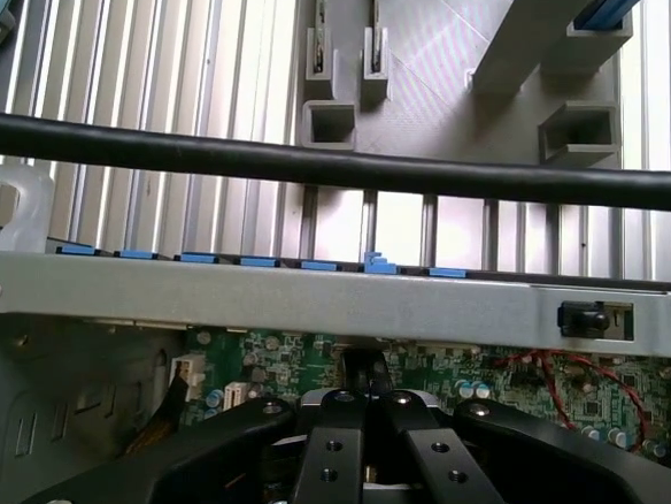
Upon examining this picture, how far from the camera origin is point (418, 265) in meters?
0.294

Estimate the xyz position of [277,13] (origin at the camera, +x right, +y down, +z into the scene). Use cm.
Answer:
(-4.1, -16.9, 31.6)

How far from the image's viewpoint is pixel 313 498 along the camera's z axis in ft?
0.235

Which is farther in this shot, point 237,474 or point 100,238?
point 100,238

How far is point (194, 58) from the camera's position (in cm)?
31.2

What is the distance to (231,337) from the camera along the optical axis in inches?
10.77

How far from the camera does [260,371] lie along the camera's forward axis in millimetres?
270

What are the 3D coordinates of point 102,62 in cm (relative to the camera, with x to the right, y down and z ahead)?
(-16.5, -13.4, 31.3)

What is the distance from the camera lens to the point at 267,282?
0.122m

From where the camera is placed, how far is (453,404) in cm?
26.3

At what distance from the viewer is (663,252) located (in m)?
0.290

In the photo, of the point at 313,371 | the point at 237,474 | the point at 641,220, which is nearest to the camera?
the point at 237,474

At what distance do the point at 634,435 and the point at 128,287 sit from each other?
279 millimetres

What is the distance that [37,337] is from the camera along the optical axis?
0.499 feet

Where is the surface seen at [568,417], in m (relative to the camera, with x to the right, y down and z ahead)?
(0.132, 0.094, 0.258)

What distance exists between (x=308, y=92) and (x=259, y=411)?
0.229 m

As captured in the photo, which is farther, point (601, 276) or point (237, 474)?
point (601, 276)

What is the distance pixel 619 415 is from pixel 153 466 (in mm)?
269

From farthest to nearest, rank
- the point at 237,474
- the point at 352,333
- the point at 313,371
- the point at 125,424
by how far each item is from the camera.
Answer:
the point at 313,371
the point at 125,424
the point at 352,333
the point at 237,474

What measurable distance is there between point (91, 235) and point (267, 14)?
196mm

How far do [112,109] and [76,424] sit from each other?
216 mm

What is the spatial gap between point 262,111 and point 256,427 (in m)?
0.249

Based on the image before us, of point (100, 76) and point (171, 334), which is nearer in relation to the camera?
point (171, 334)
